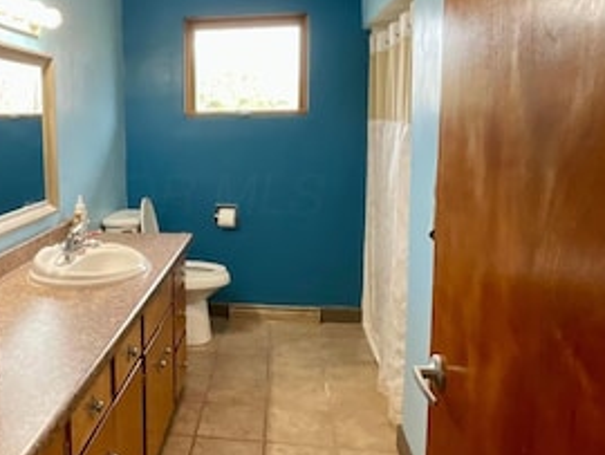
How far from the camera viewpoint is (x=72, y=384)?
129 centimetres

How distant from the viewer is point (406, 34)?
2.76 meters

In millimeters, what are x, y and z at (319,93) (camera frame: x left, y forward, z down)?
(-68, 3957, -895)

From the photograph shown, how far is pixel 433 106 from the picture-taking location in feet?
7.09

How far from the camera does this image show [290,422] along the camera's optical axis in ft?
9.52

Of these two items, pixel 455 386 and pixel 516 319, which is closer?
pixel 516 319

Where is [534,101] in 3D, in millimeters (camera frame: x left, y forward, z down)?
(-289, 845, -168)

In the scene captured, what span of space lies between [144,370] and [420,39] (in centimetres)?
159

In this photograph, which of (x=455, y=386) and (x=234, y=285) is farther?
(x=234, y=285)

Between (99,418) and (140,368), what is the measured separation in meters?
0.49

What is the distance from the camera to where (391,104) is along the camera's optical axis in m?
3.13

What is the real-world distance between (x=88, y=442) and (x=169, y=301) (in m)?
1.14

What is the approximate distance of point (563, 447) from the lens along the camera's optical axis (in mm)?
811

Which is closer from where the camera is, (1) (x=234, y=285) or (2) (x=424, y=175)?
(2) (x=424, y=175)

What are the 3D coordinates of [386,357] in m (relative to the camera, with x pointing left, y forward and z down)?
(-0.36, 3.05, 0.62)

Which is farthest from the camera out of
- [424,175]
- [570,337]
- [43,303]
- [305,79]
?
[305,79]

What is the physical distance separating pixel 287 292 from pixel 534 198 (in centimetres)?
341

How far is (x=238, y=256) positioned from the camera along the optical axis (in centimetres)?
414

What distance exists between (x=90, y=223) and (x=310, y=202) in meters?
1.52

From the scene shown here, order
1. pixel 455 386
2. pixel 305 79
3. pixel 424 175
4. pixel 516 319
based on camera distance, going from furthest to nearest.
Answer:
pixel 305 79 > pixel 424 175 > pixel 455 386 > pixel 516 319

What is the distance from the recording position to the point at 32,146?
2495 millimetres

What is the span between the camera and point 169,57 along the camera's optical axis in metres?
3.88

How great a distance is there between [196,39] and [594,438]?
3673 millimetres
